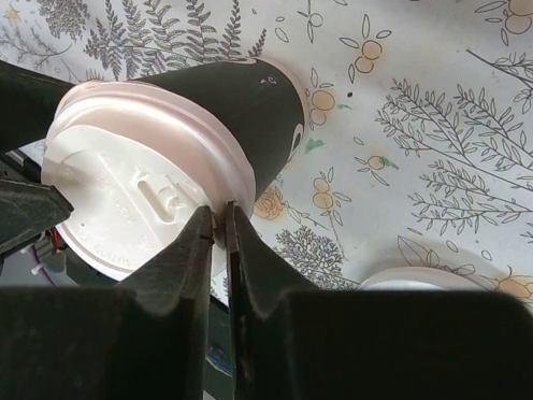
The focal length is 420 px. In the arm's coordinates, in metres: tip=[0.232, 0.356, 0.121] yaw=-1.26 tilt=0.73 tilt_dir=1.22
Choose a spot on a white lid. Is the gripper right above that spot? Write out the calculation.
White lid: at (403, 279)
Going straight down, the gripper lands at: (264, 180)
Gap right in the image ~ 0.052 m
Gap up in the image ~ -0.066 m
Image right, in the arm's axes = (cos(yaw), sin(yaw)) = (cos(-1.26), sin(-1.26)) = (0.306, -0.952)
Image up, in the arm's axes = (-sin(yaw), cos(yaw)) = (0.952, 0.306)
Move = gap right * image right + gap up * image up = 0.052 * (0.306, -0.952) + (-0.066) * (0.952, 0.306) = (-0.047, -0.070) m
Target = tip + move = (0.232, 0.356) + (-0.047, -0.070) = (0.185, 0.286) m
Length of the move = sqrt((-0.047)**2 + (-0.070)**2) = 0.084 m
Lined up (within 0.02 m)? 0.084 >= 0.02, so no
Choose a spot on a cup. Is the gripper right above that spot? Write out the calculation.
Cup: at (148, 150)
Going straight down, the gripper lands at: (264, 180)
Gap right in the image ~ -0.015 m
Gap up in the image ~ 0.027 m
Image right, in the arm's axes = (cos(yaw), sin(yaw)) = (cos(-1.26), sin(-1.26)) = (0.306, -0.952)
Image up, in the arm's axes = (-sin(yaw), cos(yaw)) = (0.952, 0.306)
Move = gap right * image right + gap up * image up = -0.015 * (0.306, -0.952) + 0.027 * (0.952, 0.306) = (0.021, 0.023) m
Target = tip + move = (0.232, 0.356) + (0.021, 0.023) = (0.253, 0.379) m
Length of the move = sqrt(0.021**2 + 0.023**2) = 0.031 m
Lined up (within 0.02 m)? 0.031 >= 0.02, so no
